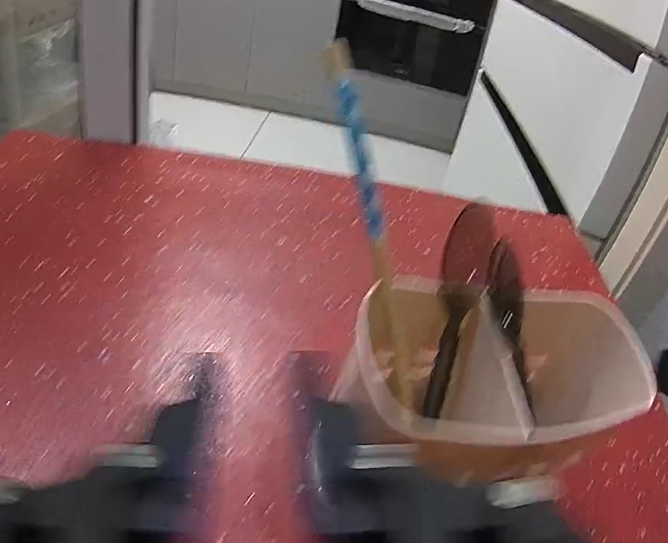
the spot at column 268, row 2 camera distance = 1623 mm
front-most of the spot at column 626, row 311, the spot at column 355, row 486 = the spot at column 355, row 486
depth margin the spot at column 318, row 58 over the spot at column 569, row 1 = 1079 mm
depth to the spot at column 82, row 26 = 413 mm
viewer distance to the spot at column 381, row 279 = 196 mm
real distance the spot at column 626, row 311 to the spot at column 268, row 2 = 1690 mm
